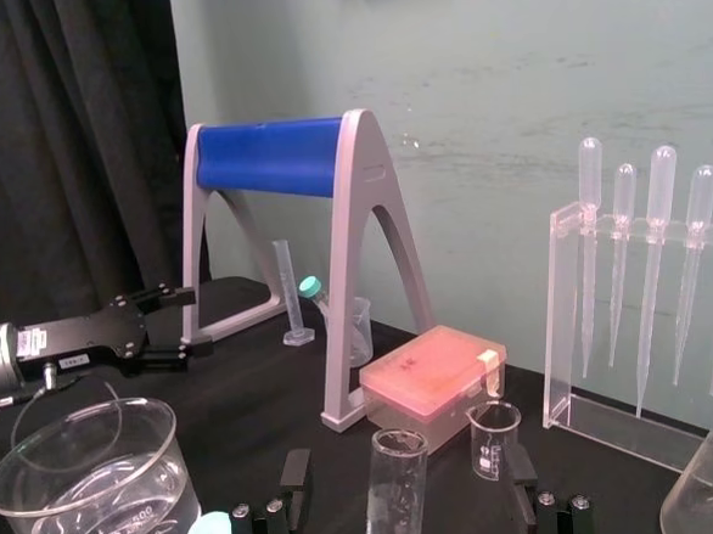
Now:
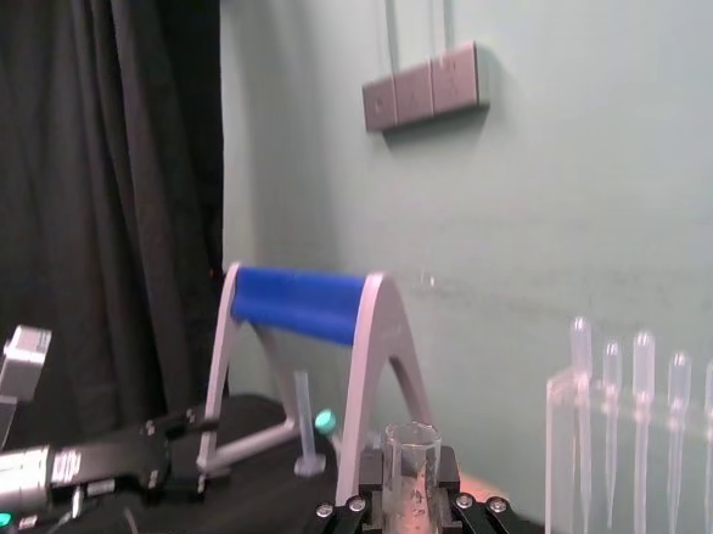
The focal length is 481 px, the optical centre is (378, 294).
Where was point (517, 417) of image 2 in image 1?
[509, 282]
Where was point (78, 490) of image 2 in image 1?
[49, 365]
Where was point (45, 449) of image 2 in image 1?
[4, 326]
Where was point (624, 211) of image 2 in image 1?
[633, 37]
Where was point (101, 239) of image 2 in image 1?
[45, 119]
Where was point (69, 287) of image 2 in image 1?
[21, 178]
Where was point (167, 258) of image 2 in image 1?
[123, 136]
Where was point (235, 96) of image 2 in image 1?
out of view
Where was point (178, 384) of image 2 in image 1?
[156, 274]
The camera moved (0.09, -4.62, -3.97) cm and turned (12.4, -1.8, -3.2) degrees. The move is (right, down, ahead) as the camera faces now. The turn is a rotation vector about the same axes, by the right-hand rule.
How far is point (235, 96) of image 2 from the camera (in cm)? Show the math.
Match in image 1: out of view, so can't triangulate
Depth ≈ 133.4 cm
